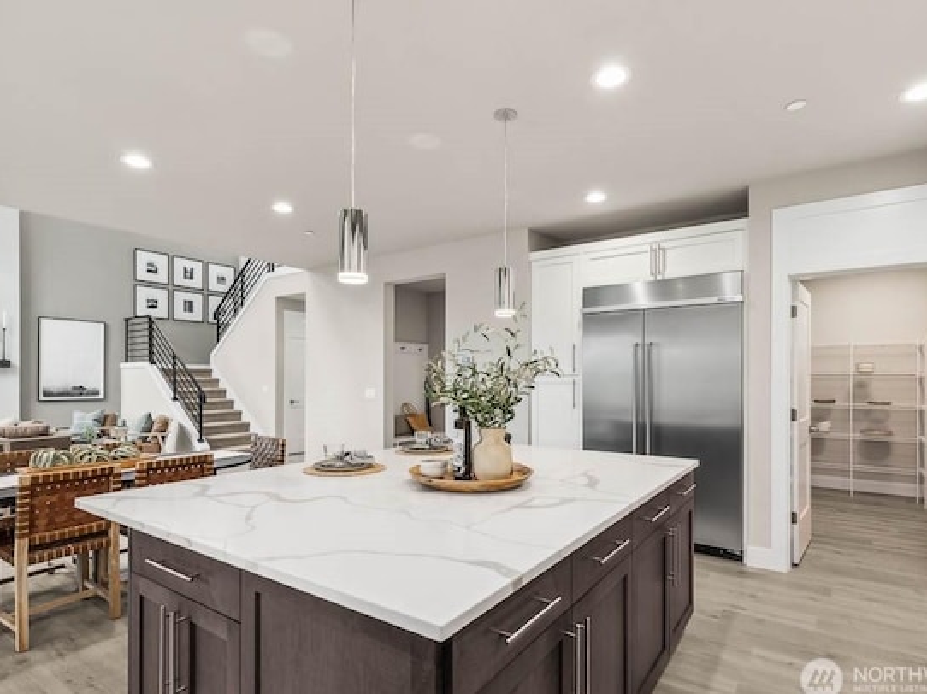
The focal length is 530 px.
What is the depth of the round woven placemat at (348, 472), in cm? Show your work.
Endpoints: (303, 472), (384, 469)
True span ~ 36.4 cm
Span in the image = sqrt((384 - 303)**2 + (472 - 469)**2) = 81 px
Distance from the camera = focal length * true span / span in the image = 530 * 36.4 / 81 = 238.2 cm
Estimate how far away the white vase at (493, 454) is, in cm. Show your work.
Endpoints: (493, 428), (493, 480)
True span ~ 20.3 cm
Span in the image = 480 - 428 = 52 px
Distance from the camera = focal length * true span / span in the image = 530 * 20.3 / 52 = 206.9 cm
